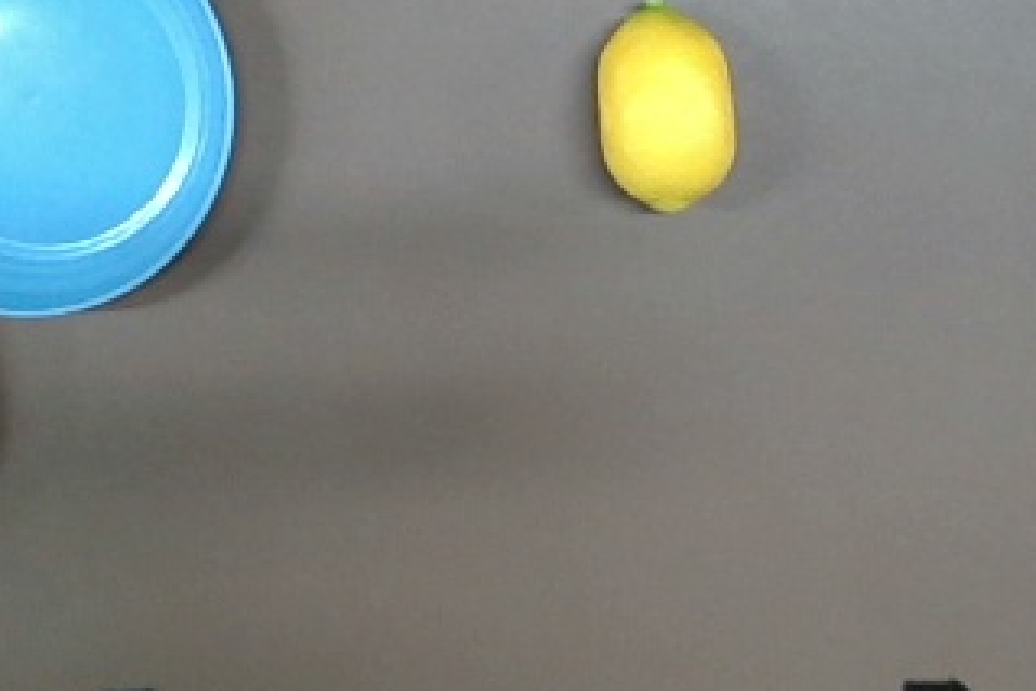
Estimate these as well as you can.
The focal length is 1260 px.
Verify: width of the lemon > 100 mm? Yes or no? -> No
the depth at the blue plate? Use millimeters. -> 570 mm
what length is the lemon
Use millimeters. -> 89 mm
